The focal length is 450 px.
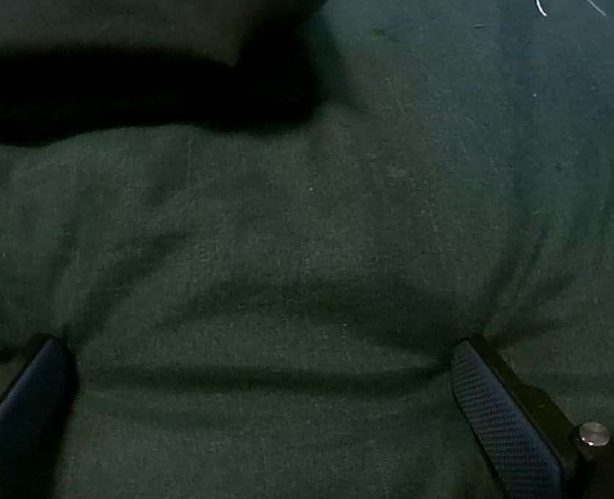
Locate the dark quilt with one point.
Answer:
(413, 161)

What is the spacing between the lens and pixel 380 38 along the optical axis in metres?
0.135

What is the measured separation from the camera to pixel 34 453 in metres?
0.080

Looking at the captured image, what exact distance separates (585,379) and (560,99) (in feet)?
0.278

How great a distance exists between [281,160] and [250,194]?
1.3cm

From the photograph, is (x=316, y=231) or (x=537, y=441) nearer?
(x=537, y=441)

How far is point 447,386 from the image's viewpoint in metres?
0.098

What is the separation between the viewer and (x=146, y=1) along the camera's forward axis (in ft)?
0.378

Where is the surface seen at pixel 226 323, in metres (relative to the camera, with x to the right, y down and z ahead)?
(-0.017, 0.016, 0.094)

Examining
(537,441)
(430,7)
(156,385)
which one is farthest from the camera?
(430,7)

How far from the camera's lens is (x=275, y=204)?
10.7 centimetres

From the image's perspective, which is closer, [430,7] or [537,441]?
[537,441]

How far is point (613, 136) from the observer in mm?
118

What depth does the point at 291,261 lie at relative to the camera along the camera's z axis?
0.101m

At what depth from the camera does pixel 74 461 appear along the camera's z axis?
8.2 centimetres

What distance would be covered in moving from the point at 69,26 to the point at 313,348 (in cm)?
10.9

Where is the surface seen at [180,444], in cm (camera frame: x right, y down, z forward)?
(-2.5, 4.1, 8.6)

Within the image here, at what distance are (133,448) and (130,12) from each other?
11.6cm
